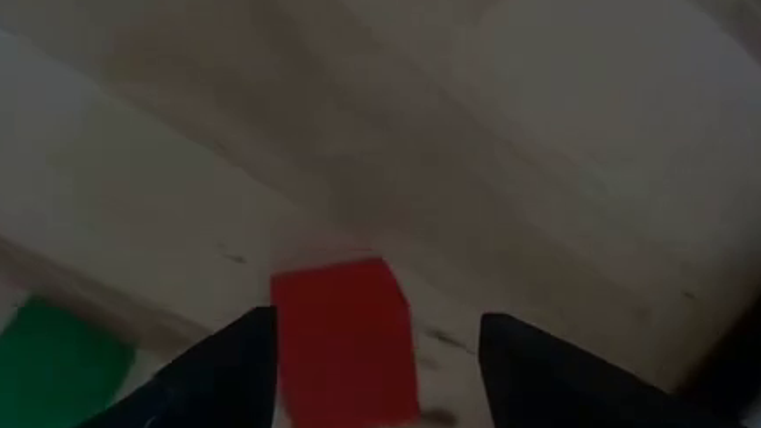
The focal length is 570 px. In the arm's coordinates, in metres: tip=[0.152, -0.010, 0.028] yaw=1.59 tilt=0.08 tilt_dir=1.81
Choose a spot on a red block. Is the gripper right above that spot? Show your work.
Red block: at (348, 363)
Spot straight below the gripper: (362, 257)
Offset right in the image ~ -0.006 m
Offset up in the image ~ -0.016 m
Image right, in the arm's axes = (cos(yaw), sin(yaw)) = (cos(1.59), sin(1.59)) = (-0.019, 1.000)
Image up, in the arm's axes = (-sin(yaw), cos(yaw)) = (-1.000, -0.019)
Move = offset right * image right + offset up * image up = -0.006 * (-0.019, 1.000) + (-0.016) * (-1.000, -0.019) = (0.016, -0.006) m
Target = tip + move = (0.152, -0.010) + (0.016, -0.006) = (0.168, -0.016) m
Length of the move = sqrt(0.016**2 + (-0.006)**2) = 0.017 m
Lined up (within 0.02 m)? 0.017 < 0.02, so yes
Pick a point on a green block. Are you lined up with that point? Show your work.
Green block: at (51, 370)
Spot straight below the gripper: (362, 257)
Offset right in the image ~ -0.075 m
Offset up in the image ~ -0.023 m
Image right, in the arm's axes = (cos(yaw), sin(yaw)) = (cos(1.59), sin(1.59)) = (-0.019, 1.000)
Image up, in the arm's axes = (-sin(yaw), cos(yaw)) = (-1.000, -0.019)
Move = offset right * image right + offset up * image up = -0.075 * (-0.019, 1.000) + (-0.023) * (-1.000, -0.019) = (0.024, -0.075) m
Target = tip + move = (0.152, -0.010) + (0.024, -0.075) = (0.176, -0.085) m
Length of the move = sqrt(0.024**2 + (-0.075)**2) = 0.079 m
Lined up (within 0.02 m)? 0.079 >= 0.02, so no
